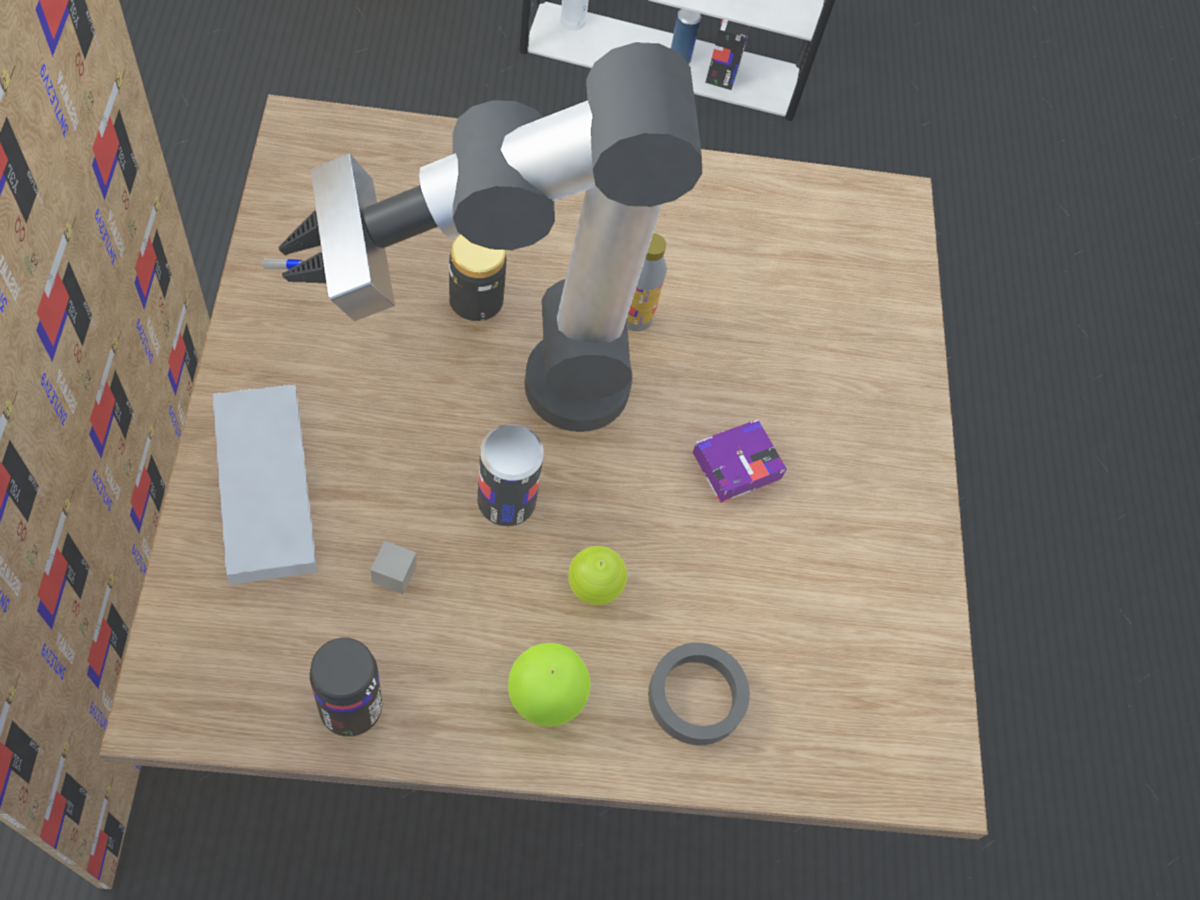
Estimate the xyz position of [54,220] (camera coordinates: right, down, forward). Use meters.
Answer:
(-0.613, -0.258, 1.401)

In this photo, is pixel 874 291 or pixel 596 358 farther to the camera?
pixel 874 291

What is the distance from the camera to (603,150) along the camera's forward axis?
104.3 centimetres

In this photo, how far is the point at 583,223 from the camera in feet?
3.907

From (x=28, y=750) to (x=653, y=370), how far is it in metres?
0.880

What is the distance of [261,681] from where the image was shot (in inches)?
50.03

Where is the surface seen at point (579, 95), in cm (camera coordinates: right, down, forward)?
(-4.6, -79.8, 280.5)

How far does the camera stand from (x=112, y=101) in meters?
1.546

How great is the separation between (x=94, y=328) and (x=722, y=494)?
0.817 meters

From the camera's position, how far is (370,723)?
1.240 meters

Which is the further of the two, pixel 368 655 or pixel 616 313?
pixel 616 313

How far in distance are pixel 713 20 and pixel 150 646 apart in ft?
7.258

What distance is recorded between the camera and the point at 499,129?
1.155m

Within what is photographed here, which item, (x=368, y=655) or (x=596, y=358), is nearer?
(x=368, y=655)

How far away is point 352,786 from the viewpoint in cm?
203.1

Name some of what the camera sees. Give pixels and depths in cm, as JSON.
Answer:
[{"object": "cube", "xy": [393, 567], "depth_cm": 130.7}, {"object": "box", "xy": [739, 460], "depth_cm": 142.5}]

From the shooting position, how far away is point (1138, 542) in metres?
2.418

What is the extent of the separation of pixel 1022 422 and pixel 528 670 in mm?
1608
